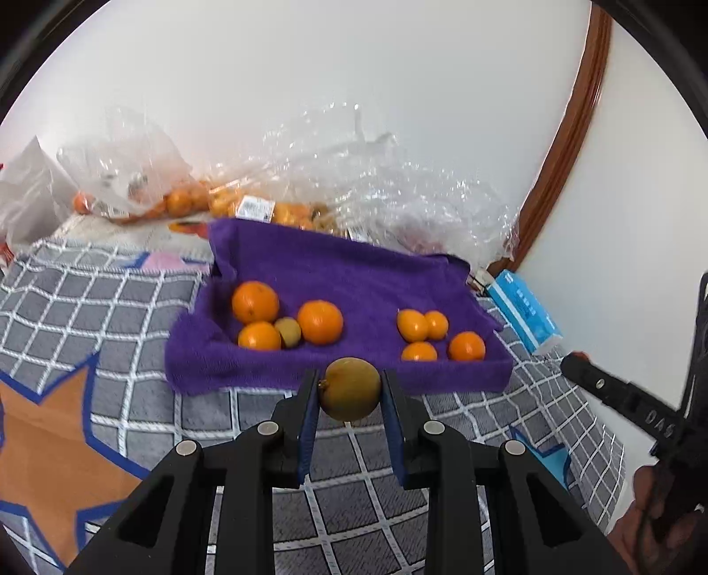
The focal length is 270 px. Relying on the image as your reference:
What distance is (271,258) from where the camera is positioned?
12.23 inches

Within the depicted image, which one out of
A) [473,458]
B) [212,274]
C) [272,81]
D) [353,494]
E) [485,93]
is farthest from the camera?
[485,93]

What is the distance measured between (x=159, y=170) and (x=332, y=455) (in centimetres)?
36.7

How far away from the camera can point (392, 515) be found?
14.2cm

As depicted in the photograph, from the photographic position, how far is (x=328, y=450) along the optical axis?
0.171 m

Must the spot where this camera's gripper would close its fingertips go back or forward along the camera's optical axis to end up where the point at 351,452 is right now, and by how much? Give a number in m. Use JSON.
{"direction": "forward", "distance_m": 0.045}

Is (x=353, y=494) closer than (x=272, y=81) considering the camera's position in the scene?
Yes

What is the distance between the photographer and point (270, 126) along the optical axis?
0.361 metres

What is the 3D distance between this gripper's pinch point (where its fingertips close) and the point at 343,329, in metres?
0.140

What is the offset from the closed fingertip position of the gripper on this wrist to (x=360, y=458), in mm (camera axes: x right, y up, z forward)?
(8, -74, 43)

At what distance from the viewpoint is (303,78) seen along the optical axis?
31.9 cm

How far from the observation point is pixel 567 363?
14.2 cm

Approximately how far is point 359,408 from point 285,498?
9.0 cm

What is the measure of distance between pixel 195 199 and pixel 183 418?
0.334 meters

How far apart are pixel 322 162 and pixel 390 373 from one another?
373mm

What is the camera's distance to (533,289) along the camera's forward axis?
23.74 inches

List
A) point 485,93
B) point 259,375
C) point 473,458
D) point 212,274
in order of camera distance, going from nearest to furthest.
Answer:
point 473,458 < point 259,375 < point 212,274 < point 485,93

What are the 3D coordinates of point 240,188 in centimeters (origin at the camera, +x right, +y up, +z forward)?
(-16.1, 17.6, 35.5)

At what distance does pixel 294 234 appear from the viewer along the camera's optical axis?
329 mm

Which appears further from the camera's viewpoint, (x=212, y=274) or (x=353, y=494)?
(x=212, y=274)

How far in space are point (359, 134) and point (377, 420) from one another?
14.44 inches

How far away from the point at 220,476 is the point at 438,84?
59.0cm

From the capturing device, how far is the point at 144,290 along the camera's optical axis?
20.7 cm

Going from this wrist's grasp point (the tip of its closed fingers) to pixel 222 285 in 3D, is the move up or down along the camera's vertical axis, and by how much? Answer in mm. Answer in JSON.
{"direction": "up", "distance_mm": 52}

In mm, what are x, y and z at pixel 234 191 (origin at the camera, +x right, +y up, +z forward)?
(-171, 172, 355)

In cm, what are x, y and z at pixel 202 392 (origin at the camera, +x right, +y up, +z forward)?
(-10.3, -6.0, 16.5)

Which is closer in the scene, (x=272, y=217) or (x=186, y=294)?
(x=186, y=294)
